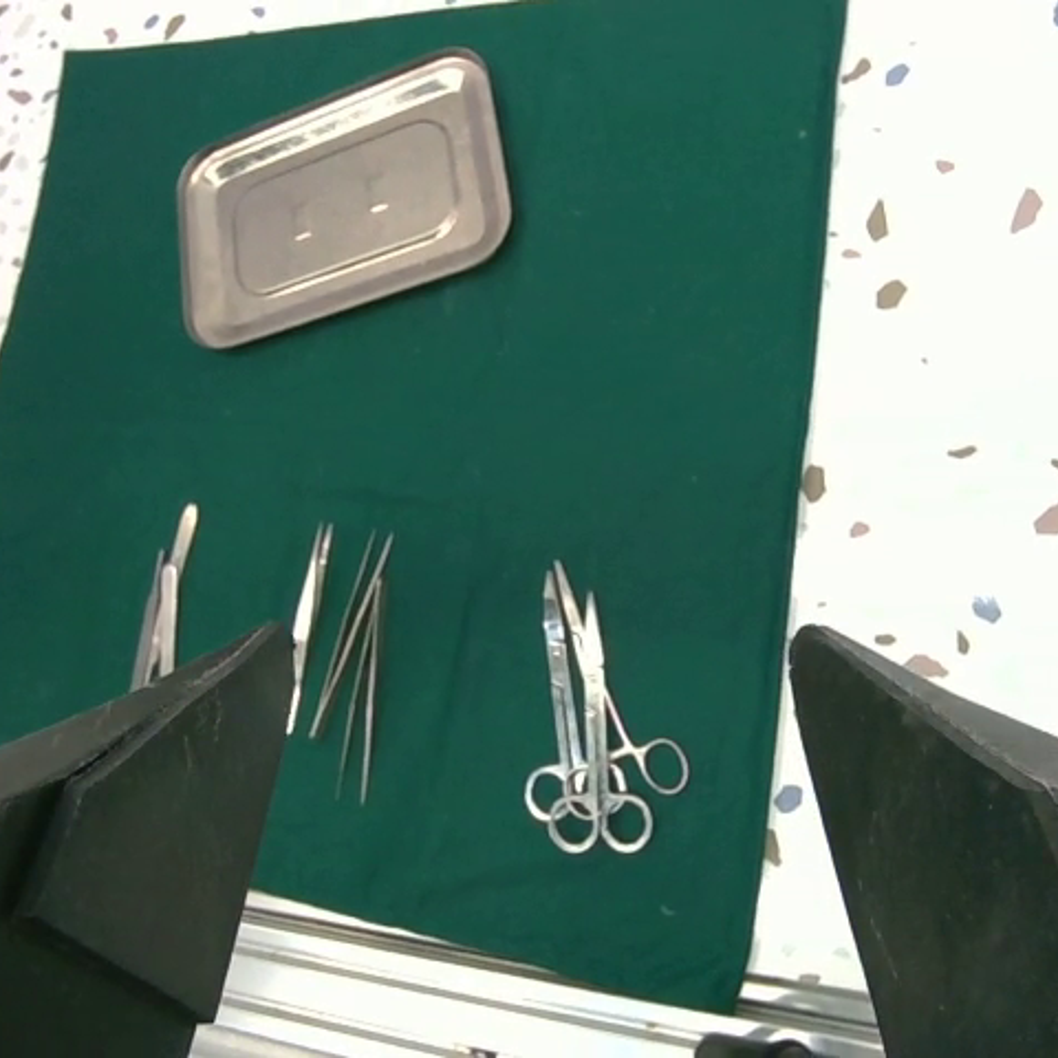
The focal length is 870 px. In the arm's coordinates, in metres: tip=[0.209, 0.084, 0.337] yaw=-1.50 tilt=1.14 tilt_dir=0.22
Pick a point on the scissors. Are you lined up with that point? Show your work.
Scissors: pixel (666, 748)
Going straight down, the gripper lands at: (745, 715)
Error right in the image ≈ -0.042 m
Error up in the image ≈ -0.016 m
Image right, in the arm's axes = (cos(yaw), sin(yaw)) = (cos(-1.50), sin(-1.50)) = (0.071, -0.997)
Image up, in the arm's axes = (-sin(yaw), cos(yaw)) = (0.997, 0.071)
Move = error right × image right + error up × image up = -0.042 × (0.071, -0.997) + (-0.016) × (0.997, 0.071) = (-0.019, 0.041) m
Target = tip + move = (0.209, 0.084) + (-0.019, 0.041) = (0.190, 0.125) m
Length of the move = √((-0.019)² + 0.041²) = 0.045 m
Lined up (within 0.02 m)? 0.045 ≥ 0.02, so no
